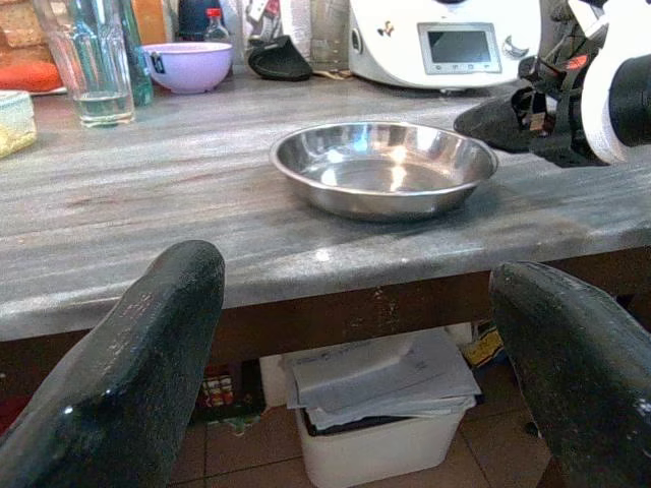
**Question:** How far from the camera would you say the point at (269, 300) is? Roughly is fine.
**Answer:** Somewhere near 21 cm.

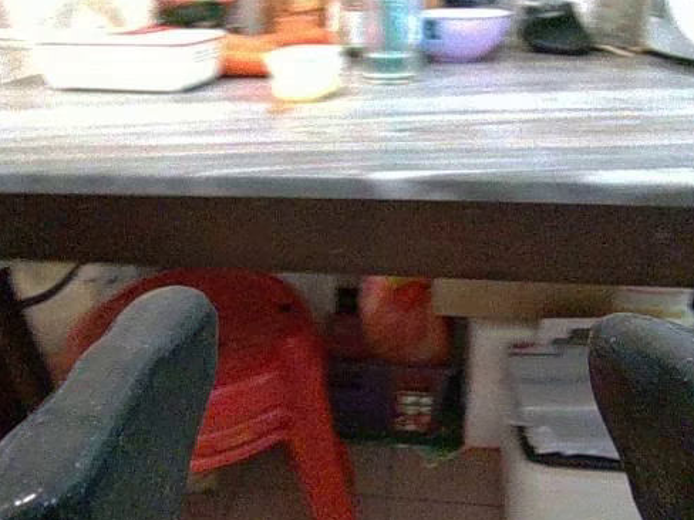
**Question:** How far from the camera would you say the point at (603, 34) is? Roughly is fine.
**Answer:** Somewhere near 87 cm.

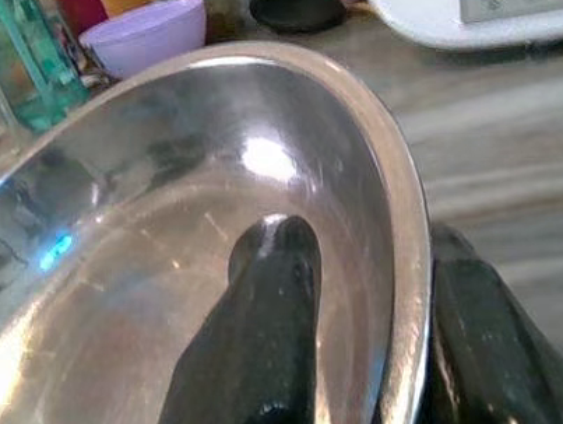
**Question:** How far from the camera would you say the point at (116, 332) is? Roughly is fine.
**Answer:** Somewhere near 17 cm.

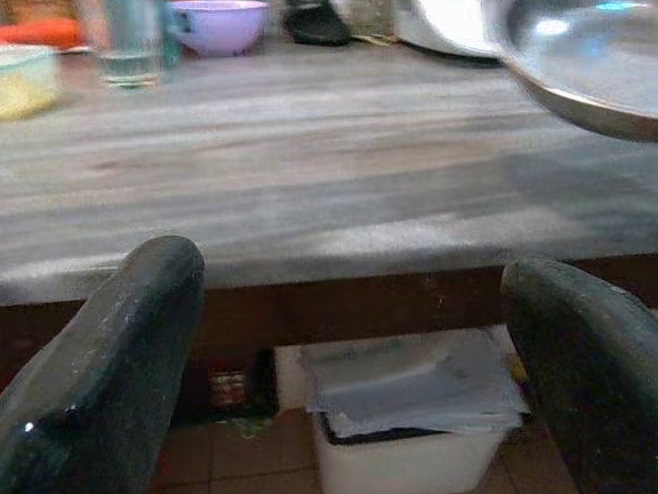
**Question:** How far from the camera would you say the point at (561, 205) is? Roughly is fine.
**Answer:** Somewhere near 25 cm.

